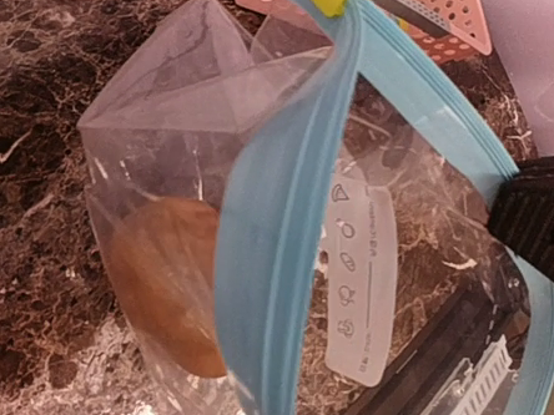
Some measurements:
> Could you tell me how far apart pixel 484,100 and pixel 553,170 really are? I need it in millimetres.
428
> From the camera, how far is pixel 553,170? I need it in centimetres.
8.6
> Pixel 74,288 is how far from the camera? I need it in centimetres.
19.4
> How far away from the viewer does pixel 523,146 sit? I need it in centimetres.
49.5
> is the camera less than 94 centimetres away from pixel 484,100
yes
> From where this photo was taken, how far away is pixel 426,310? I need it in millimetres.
327
